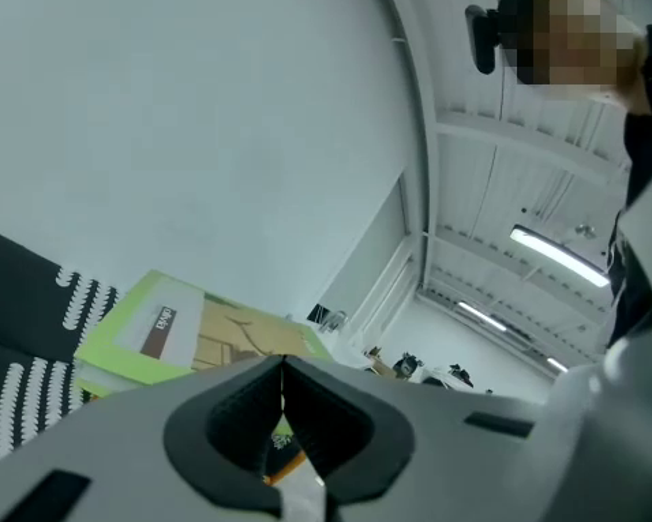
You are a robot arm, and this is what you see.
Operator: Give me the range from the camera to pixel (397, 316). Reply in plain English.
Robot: Maybe 4.612m.
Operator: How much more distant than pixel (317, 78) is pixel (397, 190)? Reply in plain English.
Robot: Around 1.485m, I think.
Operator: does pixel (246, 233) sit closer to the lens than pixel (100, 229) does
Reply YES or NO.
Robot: NO
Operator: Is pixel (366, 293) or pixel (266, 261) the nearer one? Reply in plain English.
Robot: Pixel (266, 261) is closer to the camera.
